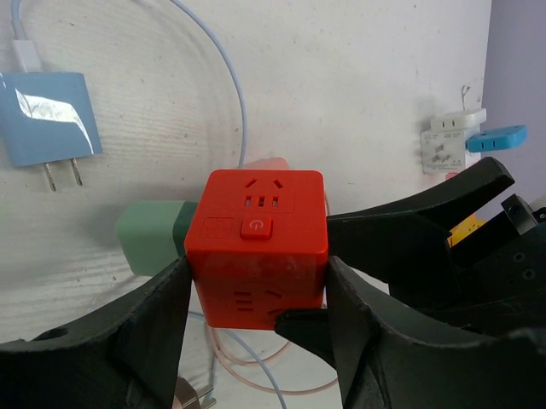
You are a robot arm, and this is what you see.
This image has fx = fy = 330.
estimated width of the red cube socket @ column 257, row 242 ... 2.2 inches.
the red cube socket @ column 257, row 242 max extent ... 3.1 inches.
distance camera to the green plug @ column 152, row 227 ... 6.3 inches.
